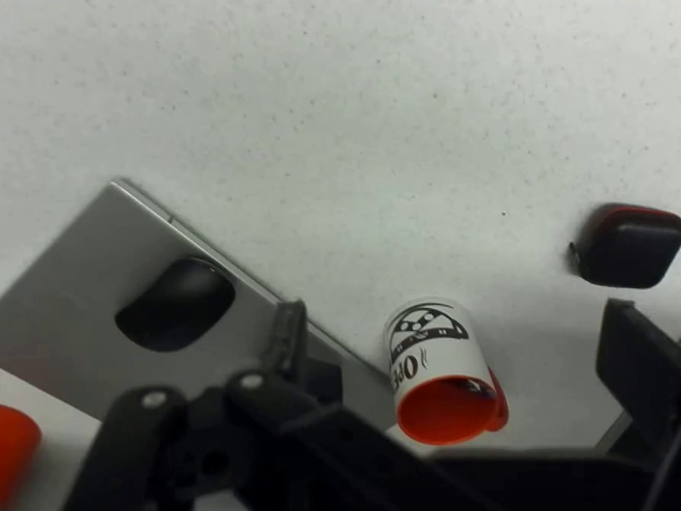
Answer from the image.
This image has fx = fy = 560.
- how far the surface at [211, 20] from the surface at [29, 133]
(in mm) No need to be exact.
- Roughly 158 mm.
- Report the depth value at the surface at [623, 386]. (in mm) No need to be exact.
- Its depth is about 147 mm.
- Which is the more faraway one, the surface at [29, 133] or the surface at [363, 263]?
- The surface at [363, 263], I'd say.
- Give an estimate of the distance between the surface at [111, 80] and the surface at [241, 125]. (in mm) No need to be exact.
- Roughly 92 mm.
